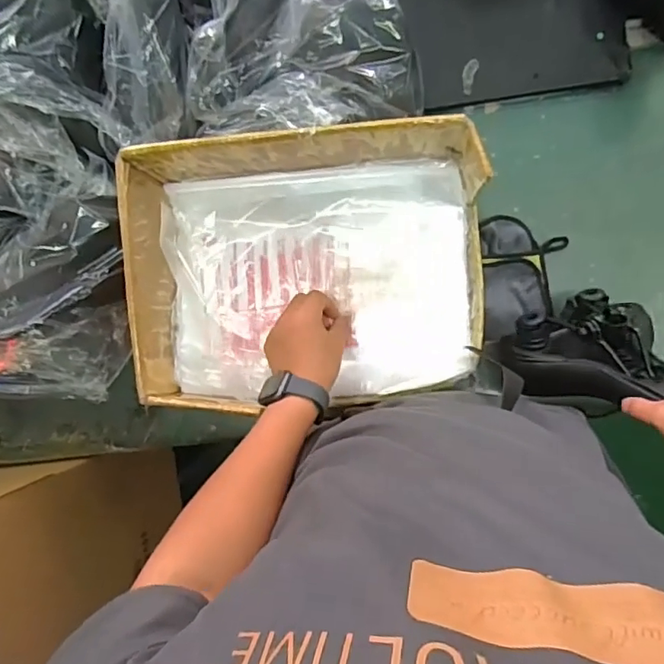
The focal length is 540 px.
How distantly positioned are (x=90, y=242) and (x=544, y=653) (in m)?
0.648

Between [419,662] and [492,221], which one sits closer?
[419,662]

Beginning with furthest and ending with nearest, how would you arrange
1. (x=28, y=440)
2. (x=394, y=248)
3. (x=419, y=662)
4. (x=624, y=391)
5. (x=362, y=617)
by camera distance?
(x=28, y=440) → (x=394, y=248) → (x=624, y=391) → (x=362, y=617) → (x=419, y=662)

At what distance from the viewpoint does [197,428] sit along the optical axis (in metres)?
0.832

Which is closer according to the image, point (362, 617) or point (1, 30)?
point (362, 617)

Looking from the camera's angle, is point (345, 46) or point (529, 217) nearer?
point (345, 46)

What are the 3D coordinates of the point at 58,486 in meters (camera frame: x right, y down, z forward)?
(-0.390, 0.220, 0.768)

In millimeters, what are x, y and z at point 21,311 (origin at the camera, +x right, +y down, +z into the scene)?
(-386, -26, 671)

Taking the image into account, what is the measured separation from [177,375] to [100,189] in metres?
0.260

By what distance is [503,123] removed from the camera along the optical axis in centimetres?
76.5

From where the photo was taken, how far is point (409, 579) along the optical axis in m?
0.234

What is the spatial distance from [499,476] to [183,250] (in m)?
0.552

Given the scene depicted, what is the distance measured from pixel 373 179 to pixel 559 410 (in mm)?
369

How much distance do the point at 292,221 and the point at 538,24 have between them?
17.64 inches

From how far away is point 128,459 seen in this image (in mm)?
897

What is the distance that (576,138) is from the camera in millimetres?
762

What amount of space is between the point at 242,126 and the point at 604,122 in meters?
0.507

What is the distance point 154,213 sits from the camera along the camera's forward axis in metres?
0.668

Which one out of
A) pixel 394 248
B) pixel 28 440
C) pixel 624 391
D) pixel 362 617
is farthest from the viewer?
pixel 28 440

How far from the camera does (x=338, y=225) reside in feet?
2.402

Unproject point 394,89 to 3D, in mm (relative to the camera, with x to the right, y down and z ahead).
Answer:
(70, -274, 609)

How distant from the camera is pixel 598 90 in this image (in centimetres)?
74.3

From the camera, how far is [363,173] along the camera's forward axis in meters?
0.710
